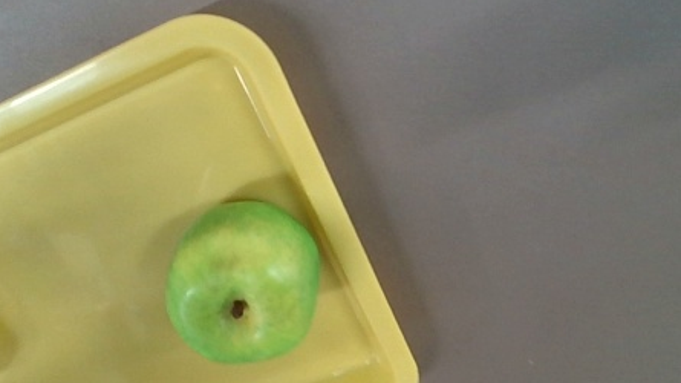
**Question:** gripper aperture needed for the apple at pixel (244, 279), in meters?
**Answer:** Around 0.074 m, I'd say.

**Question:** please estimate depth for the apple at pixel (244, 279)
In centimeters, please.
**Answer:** Depth: 27.4 cm.

